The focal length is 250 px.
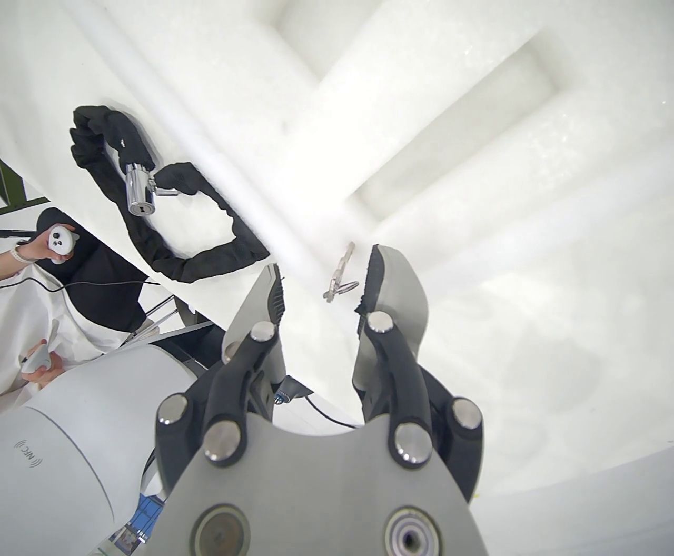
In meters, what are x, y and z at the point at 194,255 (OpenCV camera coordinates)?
(-0.143, -0.014, 0.273)

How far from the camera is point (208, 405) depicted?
2.57 inches

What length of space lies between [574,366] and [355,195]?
0.193 meters

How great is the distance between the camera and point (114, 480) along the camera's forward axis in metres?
0.294

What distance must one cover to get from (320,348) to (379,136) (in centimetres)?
20.8

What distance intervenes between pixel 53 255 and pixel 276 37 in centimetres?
82.1

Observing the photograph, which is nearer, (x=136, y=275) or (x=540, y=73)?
(x=540, y=73)

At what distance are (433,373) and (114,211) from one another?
39.2 centimetres

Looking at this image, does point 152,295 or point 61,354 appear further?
point 152,295

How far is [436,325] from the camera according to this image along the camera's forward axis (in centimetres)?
19.3

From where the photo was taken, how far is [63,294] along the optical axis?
0.634 m

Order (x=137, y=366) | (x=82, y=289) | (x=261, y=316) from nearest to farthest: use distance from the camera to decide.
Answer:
(x=261, y=316) → (x=137, y=366) → (x=82, y=289)

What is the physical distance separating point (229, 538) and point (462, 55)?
15.8 centimetres

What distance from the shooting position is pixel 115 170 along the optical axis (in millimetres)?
258

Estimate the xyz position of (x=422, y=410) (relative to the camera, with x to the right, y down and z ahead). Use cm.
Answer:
(2.4, 3.6, 6.2)

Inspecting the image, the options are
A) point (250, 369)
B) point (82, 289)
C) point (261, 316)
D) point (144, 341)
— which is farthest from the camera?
point (82, 289)

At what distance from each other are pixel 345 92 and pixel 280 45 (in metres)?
0.042

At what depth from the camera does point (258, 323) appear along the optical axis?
0.289 ft

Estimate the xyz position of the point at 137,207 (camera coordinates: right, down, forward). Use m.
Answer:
(-0.153, -0.049, 0.201)

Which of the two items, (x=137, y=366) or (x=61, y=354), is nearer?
(x=137, y=366)

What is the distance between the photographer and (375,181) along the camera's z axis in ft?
0.511

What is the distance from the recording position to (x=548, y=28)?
0.252ft

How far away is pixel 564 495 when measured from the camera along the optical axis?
0.228 meters
